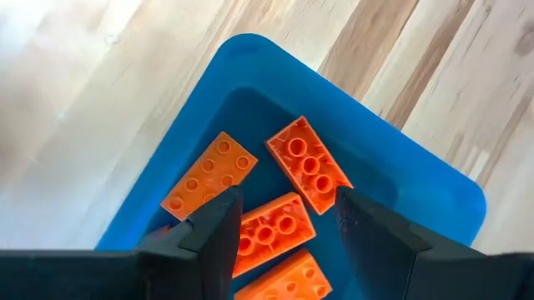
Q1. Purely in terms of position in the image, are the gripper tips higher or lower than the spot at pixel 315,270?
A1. higher

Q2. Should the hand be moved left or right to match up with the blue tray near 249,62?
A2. left

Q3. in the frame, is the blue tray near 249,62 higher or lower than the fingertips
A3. higher

